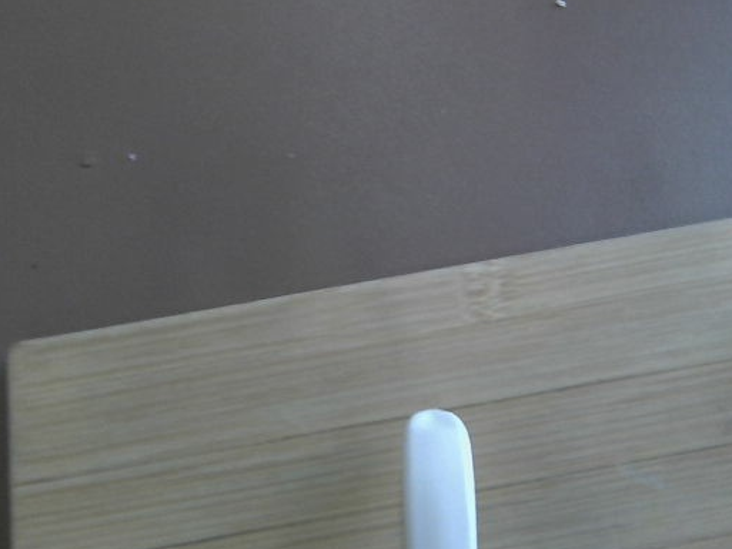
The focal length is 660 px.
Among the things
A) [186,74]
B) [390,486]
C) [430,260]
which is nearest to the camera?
[390,486]

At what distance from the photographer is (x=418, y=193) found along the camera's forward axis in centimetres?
22.6

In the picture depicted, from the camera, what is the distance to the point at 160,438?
189 mm

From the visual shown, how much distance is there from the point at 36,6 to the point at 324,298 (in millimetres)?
168

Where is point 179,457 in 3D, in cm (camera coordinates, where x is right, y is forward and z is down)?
(-5.2, 18.8, 5.1)

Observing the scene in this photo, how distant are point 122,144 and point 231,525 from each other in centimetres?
13.6

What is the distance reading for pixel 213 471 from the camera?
0.19m

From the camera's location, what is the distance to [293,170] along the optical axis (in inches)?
9.06

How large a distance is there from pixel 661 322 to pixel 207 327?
0.13m

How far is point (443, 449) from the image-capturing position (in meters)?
0.15

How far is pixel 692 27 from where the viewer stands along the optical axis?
0.24 meters

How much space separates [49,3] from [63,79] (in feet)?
0.12

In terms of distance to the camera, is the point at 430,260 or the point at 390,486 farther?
the point at 430,260

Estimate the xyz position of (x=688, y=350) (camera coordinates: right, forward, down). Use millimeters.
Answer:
(94, 189, 22)

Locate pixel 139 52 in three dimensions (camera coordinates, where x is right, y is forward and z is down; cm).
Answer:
(-8.4, 24.6, -8.3)

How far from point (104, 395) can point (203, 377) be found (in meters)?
0.03

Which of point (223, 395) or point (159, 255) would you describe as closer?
point (223, 395)

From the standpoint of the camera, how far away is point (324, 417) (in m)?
0.19

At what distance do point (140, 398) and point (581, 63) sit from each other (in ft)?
0.62

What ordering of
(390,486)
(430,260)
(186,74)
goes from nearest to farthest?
(390,486)
(430,260)
(186,74)

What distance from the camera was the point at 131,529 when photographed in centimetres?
18.3

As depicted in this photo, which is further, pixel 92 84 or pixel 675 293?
pixel 92 84

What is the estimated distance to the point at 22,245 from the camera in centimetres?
22.6
